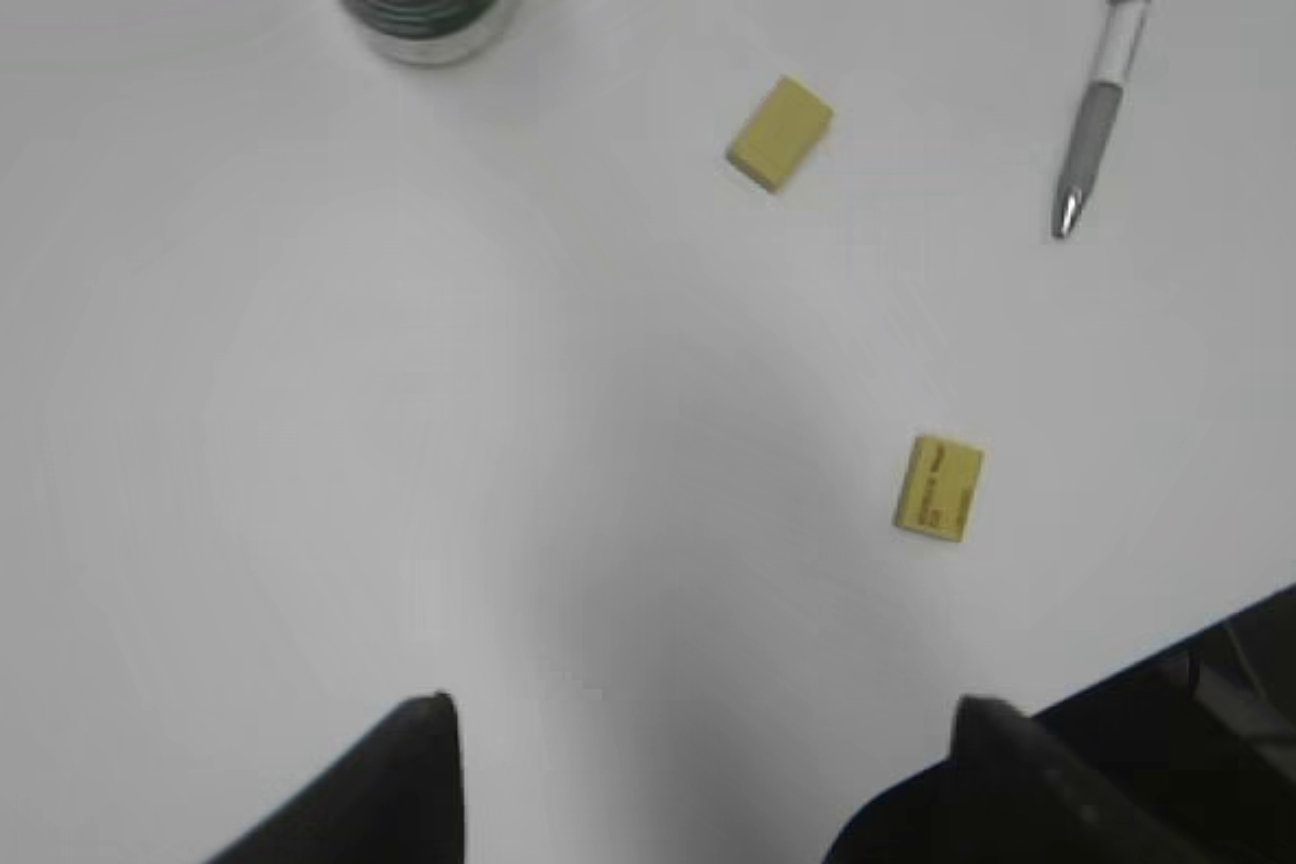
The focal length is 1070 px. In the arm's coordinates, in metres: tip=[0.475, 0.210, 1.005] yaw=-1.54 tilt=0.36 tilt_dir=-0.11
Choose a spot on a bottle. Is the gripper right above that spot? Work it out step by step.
Bottle: pixel (412, 31)
Going straight down, the gripper lands at: (651, 577)
Error right in the image ~ -0.074 m
Error up in the image ~ 0.167 m
Image right, in the arm's axes = (cos(yaw), sin(yaw)) = (cos(-1.54), sin(-1.54)) = (0.031, -1.000)
Image up, in the arm's axes = (-sin(yaw), cos(yaw)) = (1.000, 0.031)
Move = error right * image right + error up * image up = -0.074 * (0.031, -1.000) + 0.167 * (1.000, 0.031) = (0.165, 0.079) m
Goal = tip + move = (0.475, 0.210) + (0.165, 0.079) = (0.640, 0.289) m
Length of the move = sqrt(0.165**2 + 0.079**2) = 0.183 m
Lined up (within 0.02 m)? 0.183 >= 0.02, so no
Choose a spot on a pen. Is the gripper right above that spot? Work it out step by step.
Pen: pixel (1100, 108)
Going straight down, the gripper lands at: (651, 577)
Error right in the image ~ 0.145 m
Error up in the image ~ 0.155 m
Image right, in the arm's axes = (cos(yaw), sin(yaw)) = (cos(-1.54), sin(-1.54)) = (0.031, -1.000)
Image up, in the arm's axes = (-sin(yaw), cos(yaw)) = (1.000, 0.031)
Move = error right * image right + error up * image up = 0.145 * (0.031, -1.000) + 0.155 * (1.000, 0.031) = (0.159, -0.140) m
Goal = tip + move = (0.475, 0.210) + (0.159, -0.140) = (0.634, 0.070) m
Length of the move = sqrt(0.159**2 + (-0.140)**2) = 0.212 m
Lined up (within 0.02 m)? 0.212 >= 0.02, so no
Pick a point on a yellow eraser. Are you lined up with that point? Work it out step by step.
Yellow eraser: pixel (793, 119)
Going straight down, the gripper lands at: (651, 577)
Error right in the image ~ 0.045 m
Error up in the image ~ 0.148 m
Image right, in the arm's axes = (cos(yaw), sin(yaw)) = (cos(-1.54), sin(-1.54)) = (0.031, -1.000)
Image up, in the arm's axes = (-sin(yaw), cos(yaw)) = (1.000, 0.031)
Move = error right * image right + error up * image up = 0.045 * (0.031, -1.000) + 0.148 * (1.000, 0.031) = (0.149, -0.040) m
Goal = tip + move = (0.475, 0.210) + (0.149, -0.040) = (0.624, 0.170) m
Length of the move = sqrt(0.149**2 + (-0.040)**2) = 0.154 m
Lined up (within 0.02 m)? 0.154 >= 0.02, so no
